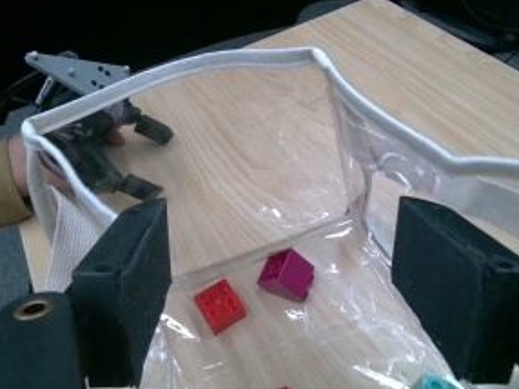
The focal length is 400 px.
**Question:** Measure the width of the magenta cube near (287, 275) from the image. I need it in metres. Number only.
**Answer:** 0.042

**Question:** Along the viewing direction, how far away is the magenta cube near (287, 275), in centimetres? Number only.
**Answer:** 31.7

